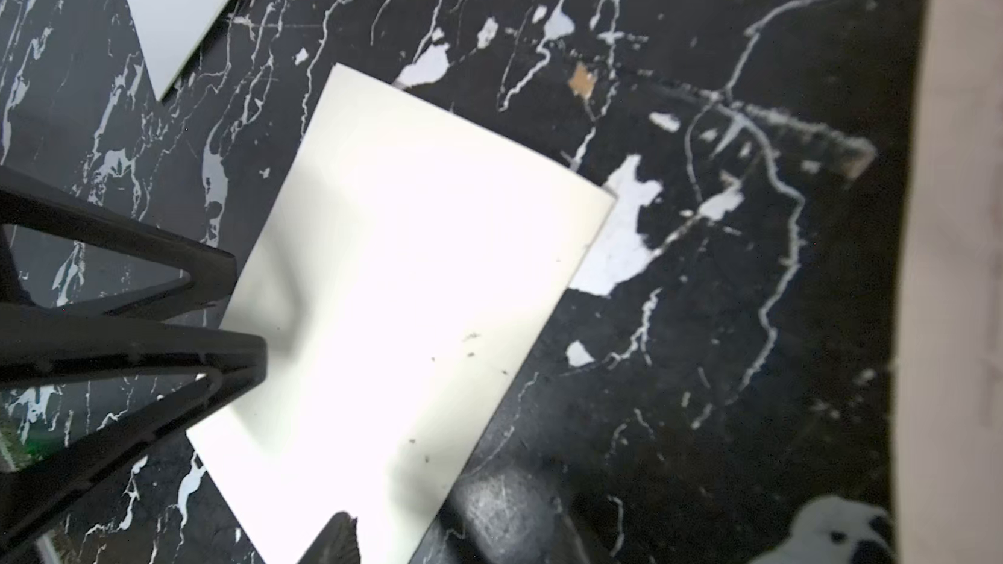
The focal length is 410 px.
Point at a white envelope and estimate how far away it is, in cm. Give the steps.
Pixel: (427, 236)
Endpoints: (248, 536), (478, 127)
Size in the image = √((478 - 248)² + (536 - 127)²) = 469 px
Real size ≈ 14.7 cm
Distance from the camera = focal length · real size / size in the image = 410 · 14.7 / 469 = 12.9 cm
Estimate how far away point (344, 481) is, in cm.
12.5
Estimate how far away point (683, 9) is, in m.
0.097
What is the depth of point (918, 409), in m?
0.074
